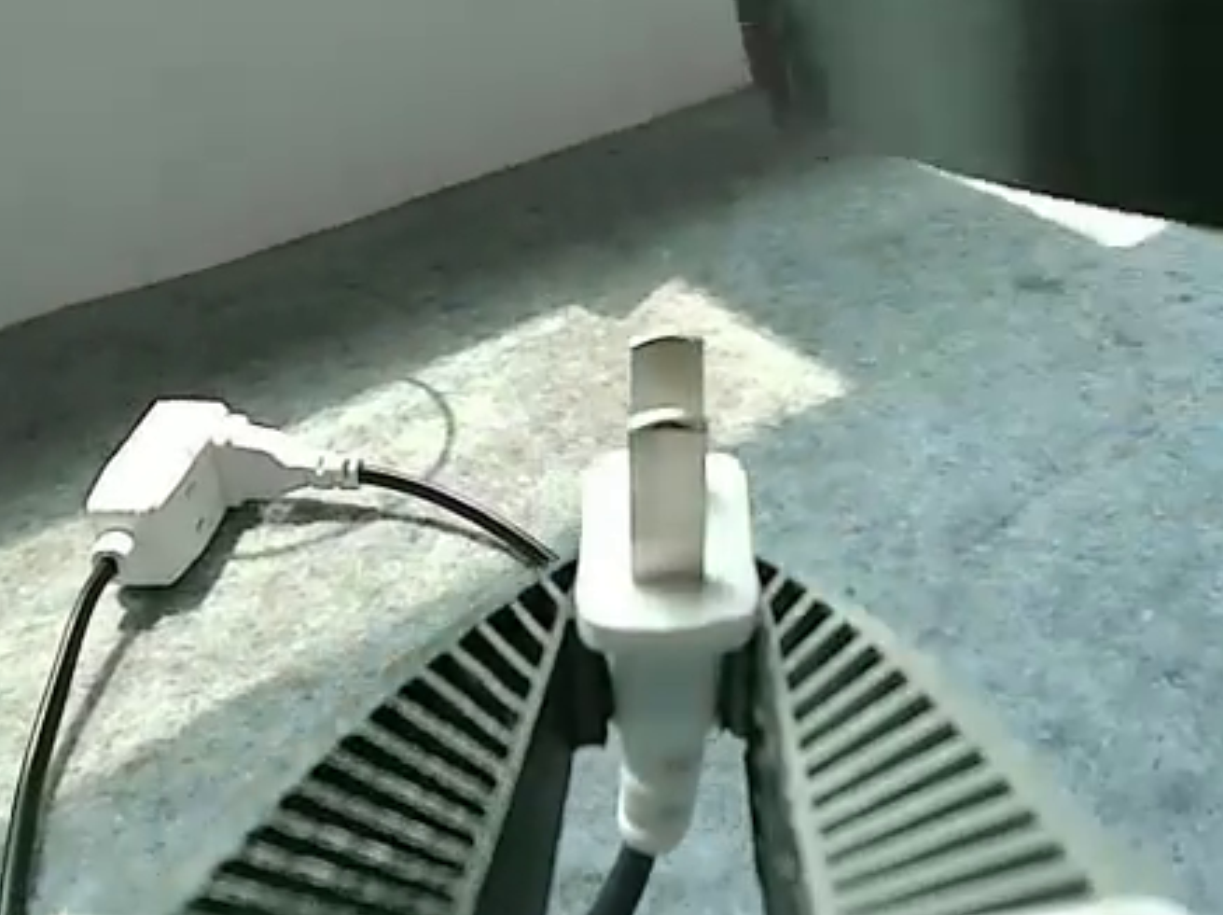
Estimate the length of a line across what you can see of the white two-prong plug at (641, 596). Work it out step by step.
Actual span ≈ 1.7 cm
Edge pixels: (575, 596), (757, 596)
Span in the image = 757 − 575 = 182 px
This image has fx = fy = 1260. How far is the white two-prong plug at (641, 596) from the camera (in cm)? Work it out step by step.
Distance = focal length × actual span / span in the image = 1260 × 1.7 / 182 = 11.8 cm
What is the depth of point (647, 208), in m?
0.499
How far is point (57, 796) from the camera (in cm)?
26.9
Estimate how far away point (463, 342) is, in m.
0.419
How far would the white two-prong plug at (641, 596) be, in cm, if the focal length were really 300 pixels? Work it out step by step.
Distance = focal length × actual span / span in the image = 300 × 1.7 / 182 = 2.8 cm
